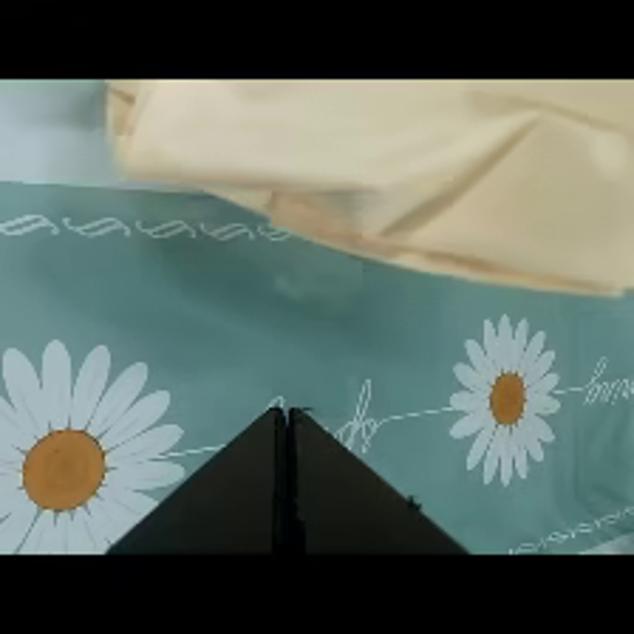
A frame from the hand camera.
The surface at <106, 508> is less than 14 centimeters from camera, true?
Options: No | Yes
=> No
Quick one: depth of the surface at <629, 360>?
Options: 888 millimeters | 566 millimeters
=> 566 millimeters
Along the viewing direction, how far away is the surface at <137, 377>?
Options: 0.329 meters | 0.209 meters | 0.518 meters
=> 0.329 meters
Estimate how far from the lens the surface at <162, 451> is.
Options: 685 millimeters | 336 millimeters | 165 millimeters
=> 336 millimeters
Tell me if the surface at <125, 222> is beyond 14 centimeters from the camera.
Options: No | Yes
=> Yes
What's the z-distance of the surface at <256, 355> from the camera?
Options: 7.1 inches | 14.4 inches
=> 14.4 inches
